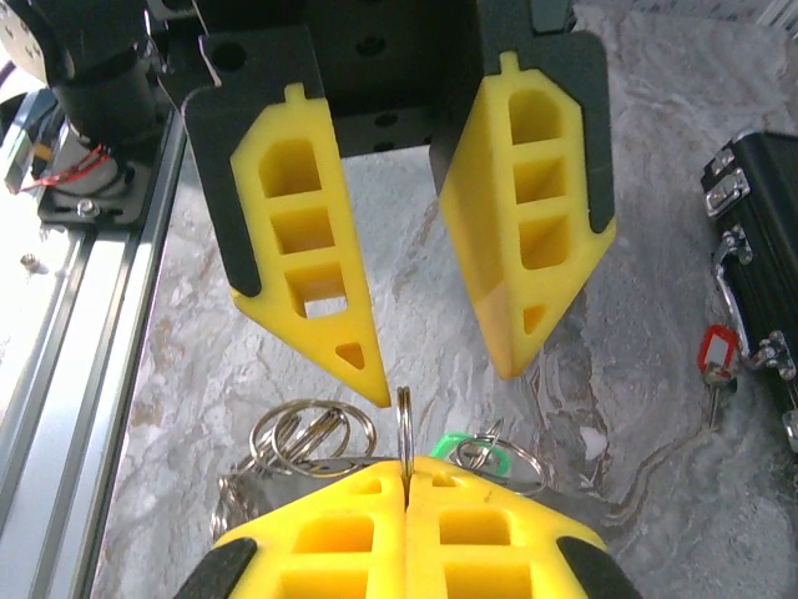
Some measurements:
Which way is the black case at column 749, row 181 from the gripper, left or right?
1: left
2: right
2: right
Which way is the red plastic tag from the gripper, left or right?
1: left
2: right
2: right
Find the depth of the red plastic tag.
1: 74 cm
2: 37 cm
2: 37 cm
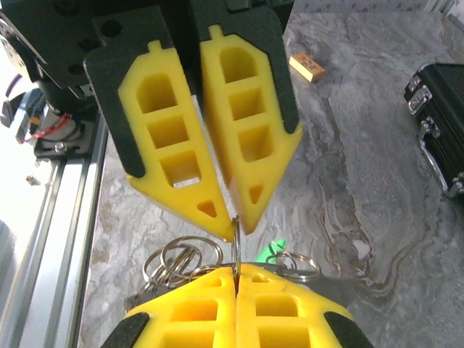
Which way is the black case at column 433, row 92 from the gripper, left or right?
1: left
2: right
2: right
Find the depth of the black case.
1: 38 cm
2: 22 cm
1: 38 cm
